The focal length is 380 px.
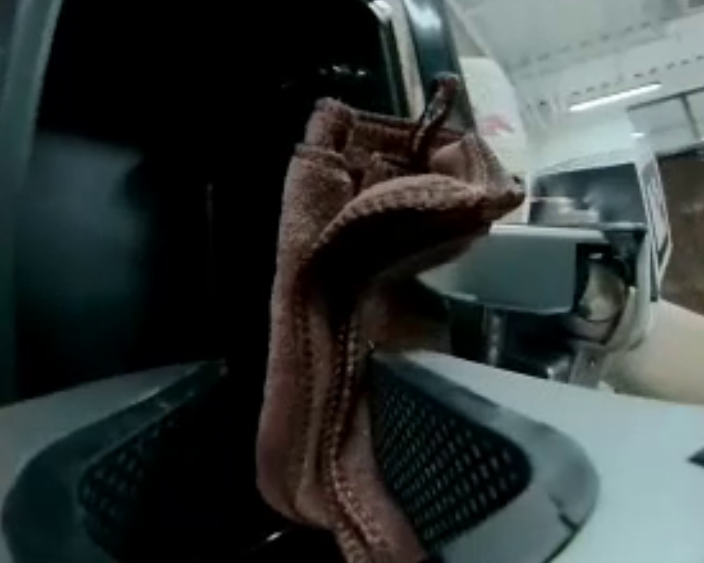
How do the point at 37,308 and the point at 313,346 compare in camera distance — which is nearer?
the point at 313,346

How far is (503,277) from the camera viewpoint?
0.471 feet

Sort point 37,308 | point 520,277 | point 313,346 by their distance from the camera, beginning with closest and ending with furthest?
point 313,346 < point 520,277 < point 37,308

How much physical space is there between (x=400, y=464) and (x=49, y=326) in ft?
1.381

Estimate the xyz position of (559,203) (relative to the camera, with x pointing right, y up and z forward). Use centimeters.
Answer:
(10.9, 3.5, 19.1)

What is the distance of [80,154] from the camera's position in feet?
1.224

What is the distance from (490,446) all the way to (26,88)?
0.182 metres

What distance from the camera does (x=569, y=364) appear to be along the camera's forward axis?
0.186 meters

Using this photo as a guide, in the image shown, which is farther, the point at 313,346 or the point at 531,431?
the point at 313,346

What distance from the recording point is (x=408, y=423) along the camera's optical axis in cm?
10.0

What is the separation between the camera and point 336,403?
0.111 m

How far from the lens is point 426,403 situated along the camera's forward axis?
3.59 inches

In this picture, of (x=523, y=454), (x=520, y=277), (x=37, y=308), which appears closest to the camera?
(x=523, y=454)

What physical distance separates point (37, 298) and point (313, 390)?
0.401 m

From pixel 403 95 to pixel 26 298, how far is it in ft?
1.497

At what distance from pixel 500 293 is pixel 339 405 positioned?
0.073m

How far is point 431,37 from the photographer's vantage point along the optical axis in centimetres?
34.5

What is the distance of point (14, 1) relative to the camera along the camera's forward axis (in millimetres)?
91

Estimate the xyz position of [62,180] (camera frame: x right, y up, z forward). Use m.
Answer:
(-0.330, 0.096, 0.360)

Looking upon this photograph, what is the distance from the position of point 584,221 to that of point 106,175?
1.582ft

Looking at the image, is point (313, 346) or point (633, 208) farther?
point (633, 208)

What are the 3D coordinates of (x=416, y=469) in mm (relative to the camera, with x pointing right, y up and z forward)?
(16, -47, 99)

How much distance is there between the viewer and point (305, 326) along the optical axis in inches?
4.14
